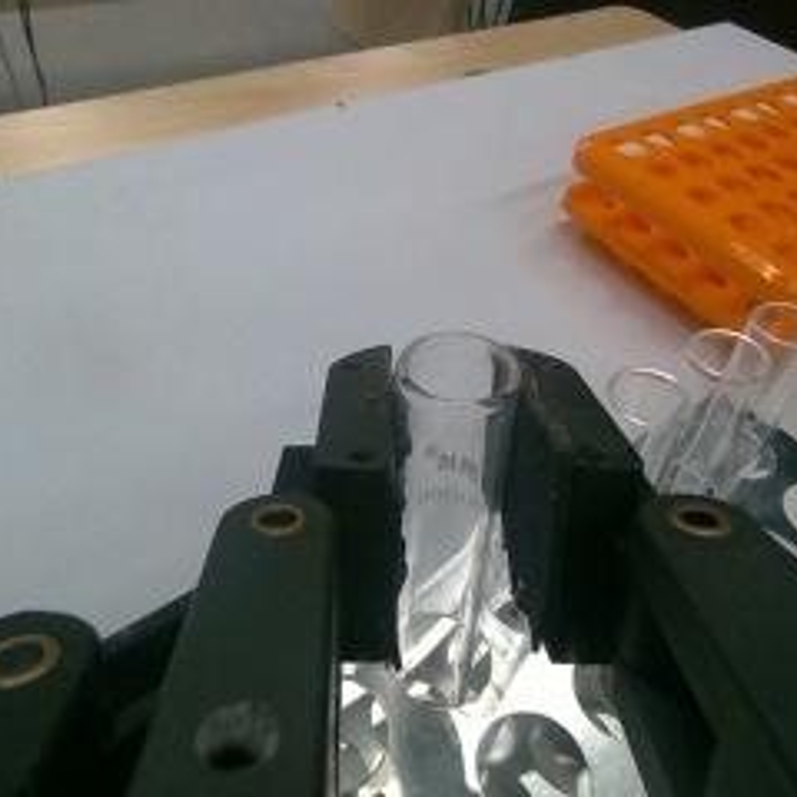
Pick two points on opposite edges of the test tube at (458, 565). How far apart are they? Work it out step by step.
Actual size ≈ 5.3 cm
Endpoints: (458, 333), (458, 705)
Size in the image = 705 − 333 = 372 px
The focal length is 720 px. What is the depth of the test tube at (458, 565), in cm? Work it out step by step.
Distance = focal length × actual size ÷ size in the image = 720 × 5.3 ÷ 372 = 10.3 cm
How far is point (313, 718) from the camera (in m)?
0.050
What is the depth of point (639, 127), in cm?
34.0
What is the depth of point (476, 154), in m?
0.407
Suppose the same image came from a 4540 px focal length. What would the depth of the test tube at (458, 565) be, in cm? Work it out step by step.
Distance = focal length × actual size ÷ size in the image = 4540 × 5.3 ÷ 372 = 64.7 cm
